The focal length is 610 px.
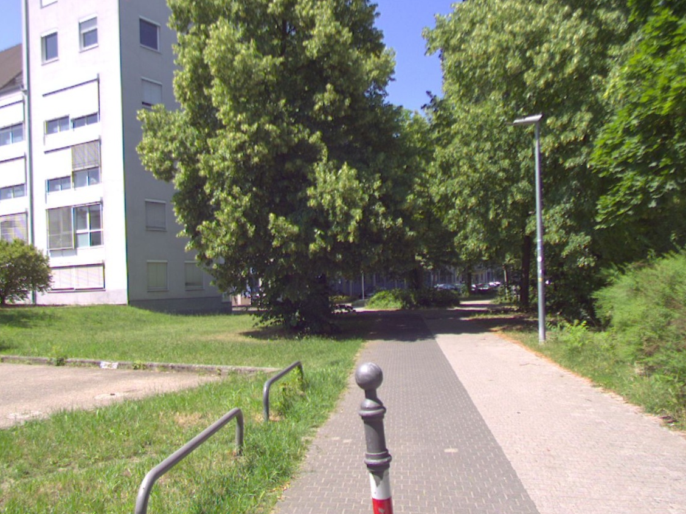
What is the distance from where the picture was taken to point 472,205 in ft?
50.0

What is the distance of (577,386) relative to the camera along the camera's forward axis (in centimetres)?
815

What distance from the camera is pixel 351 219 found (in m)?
14.2

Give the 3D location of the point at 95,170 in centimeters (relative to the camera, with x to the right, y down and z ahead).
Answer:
(-1327, -455, 3156)

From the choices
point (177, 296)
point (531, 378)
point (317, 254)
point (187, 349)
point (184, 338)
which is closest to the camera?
point (531, 378)

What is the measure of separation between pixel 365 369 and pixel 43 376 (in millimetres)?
5541

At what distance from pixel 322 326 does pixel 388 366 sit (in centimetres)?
721

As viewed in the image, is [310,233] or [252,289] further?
[252,289]

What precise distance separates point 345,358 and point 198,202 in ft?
28.8

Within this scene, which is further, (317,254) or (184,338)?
(184,338)

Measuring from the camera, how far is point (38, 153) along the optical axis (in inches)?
1256

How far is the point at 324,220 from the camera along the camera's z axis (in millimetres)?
14959

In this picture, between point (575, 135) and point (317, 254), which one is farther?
point (317, 254)

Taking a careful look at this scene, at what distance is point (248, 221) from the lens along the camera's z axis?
14.9m

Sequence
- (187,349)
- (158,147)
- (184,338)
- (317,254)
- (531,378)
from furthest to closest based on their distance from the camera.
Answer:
(184,338) → (158,147) → (317,254) → (187,349) → (531,378)

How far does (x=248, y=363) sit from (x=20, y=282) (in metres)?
21.1

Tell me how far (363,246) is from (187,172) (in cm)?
590

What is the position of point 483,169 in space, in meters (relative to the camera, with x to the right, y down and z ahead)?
(3.38, -2.07, 15.28)

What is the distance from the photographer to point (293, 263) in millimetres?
15139

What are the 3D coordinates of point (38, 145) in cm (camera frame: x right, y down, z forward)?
(-1670, -595, 3187)

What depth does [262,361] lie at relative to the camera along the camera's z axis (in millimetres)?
10577

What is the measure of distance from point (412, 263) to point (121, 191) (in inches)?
715

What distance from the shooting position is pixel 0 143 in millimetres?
34057
